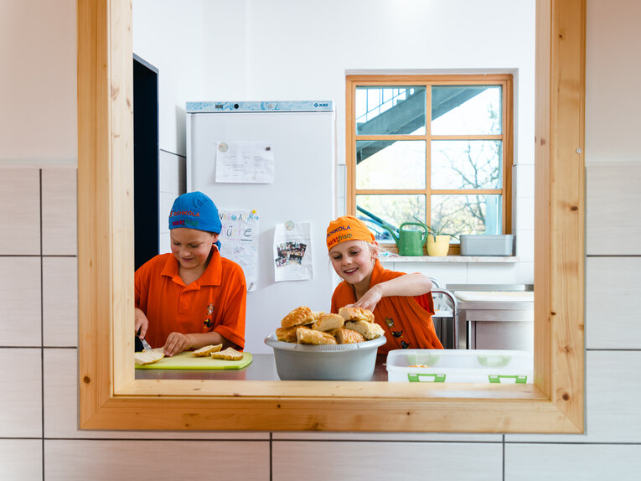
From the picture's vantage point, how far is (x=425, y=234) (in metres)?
3.29

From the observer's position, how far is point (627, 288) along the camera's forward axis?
972 millimetres

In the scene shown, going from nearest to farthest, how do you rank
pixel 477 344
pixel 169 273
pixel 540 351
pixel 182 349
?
1. pixel 540 351
2. pixel 182 349
3. pixel 169 273
4. pixel 477 344

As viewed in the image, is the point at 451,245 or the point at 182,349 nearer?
the point at 182,349

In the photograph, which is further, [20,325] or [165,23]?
[165,23]

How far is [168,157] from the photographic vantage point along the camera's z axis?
97.3 inches

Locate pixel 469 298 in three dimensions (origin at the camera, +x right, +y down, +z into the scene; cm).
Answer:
(66, 26, 233)

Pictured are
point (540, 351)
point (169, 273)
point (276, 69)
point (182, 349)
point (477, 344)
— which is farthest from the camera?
point (276, 69)

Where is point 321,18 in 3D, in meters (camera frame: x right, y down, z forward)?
(0.00, -1.31, 3.11)

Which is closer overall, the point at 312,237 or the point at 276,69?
the point at 312,237

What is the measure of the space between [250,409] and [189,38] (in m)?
2.31

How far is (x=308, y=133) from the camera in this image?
2.49m

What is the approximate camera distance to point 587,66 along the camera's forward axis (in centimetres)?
97

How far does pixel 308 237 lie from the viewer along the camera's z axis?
249cm

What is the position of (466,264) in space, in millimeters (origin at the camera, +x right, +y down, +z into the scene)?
(883, 145, 3192)

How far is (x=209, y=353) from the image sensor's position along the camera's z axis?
55.5 inches

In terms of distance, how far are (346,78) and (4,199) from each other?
252 cm

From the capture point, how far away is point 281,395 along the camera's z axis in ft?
3.25

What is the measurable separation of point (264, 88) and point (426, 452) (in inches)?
99.9

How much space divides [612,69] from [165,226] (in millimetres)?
1929

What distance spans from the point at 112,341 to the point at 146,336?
0.80 metres

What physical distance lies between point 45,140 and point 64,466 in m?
0.63

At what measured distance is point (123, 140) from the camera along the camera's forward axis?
103 centimetres
